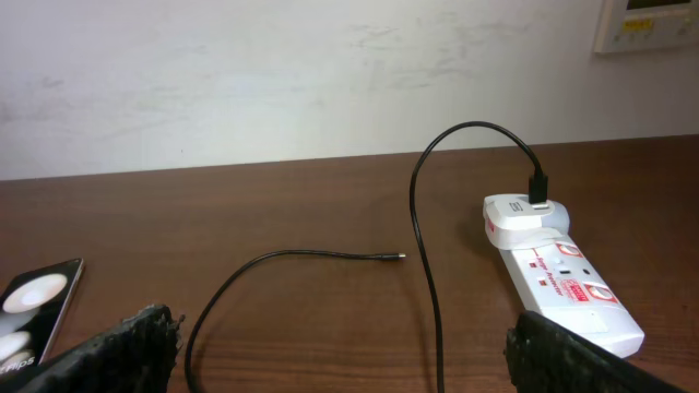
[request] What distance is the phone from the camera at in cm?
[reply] 37.9 cm
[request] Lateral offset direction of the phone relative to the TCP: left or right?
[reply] left
